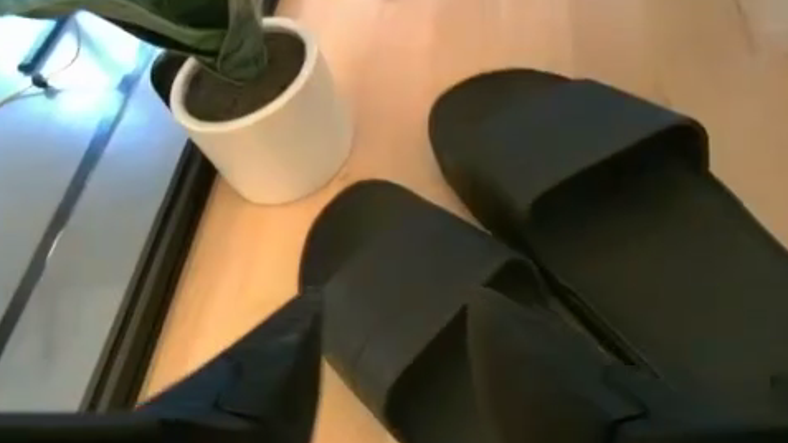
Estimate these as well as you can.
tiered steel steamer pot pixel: not visible
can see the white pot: yes
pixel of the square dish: not in the image
